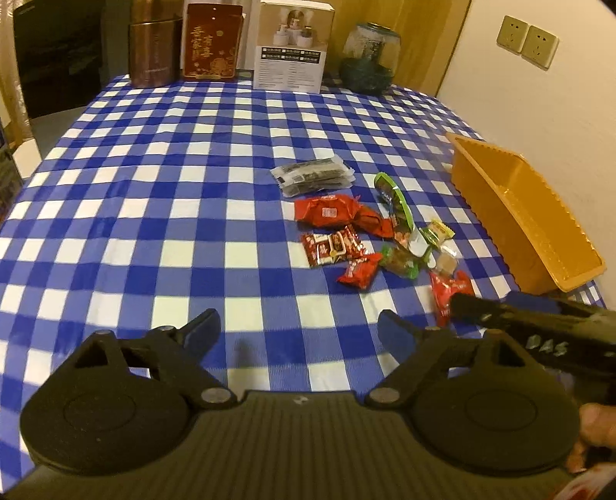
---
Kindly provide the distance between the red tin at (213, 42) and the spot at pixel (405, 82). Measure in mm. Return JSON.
{"result_mm": 525}
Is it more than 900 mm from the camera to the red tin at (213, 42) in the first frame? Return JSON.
{"result": false}
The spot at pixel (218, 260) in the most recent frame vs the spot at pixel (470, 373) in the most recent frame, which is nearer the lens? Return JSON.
{"result": "spot at pixel (470, 373) in the most recent frame"}
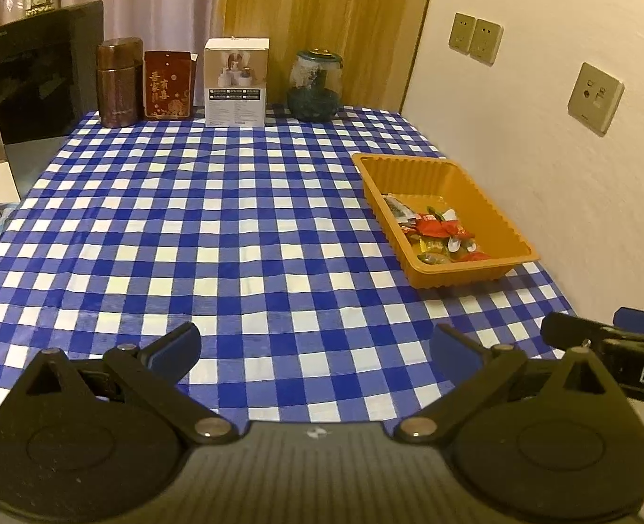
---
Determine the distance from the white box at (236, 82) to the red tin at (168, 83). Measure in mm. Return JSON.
{"result_mm": 161}
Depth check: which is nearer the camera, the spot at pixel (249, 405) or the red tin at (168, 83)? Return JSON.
{"result": "spot at pixel (249, 405)"}
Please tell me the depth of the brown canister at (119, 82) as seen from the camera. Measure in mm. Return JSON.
{"result_mm": 593}
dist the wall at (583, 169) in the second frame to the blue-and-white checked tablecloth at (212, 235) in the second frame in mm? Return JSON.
{"result_mm": 570}
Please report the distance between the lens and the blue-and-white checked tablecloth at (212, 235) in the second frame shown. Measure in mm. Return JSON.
{"result_mm": 468}
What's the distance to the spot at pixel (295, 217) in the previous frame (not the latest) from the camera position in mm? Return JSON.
{"result_mm": 272}
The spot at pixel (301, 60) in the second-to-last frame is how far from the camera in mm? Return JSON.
{"result_mm": 467}
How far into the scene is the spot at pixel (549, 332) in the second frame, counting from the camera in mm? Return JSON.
{"result_mm": 162}
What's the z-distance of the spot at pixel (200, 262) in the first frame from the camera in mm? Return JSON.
{"result_mm": 229}
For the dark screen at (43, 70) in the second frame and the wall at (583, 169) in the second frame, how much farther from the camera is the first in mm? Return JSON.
{"result_mm": 208}
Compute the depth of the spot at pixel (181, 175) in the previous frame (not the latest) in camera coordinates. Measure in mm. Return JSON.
{"result_mm": 298}
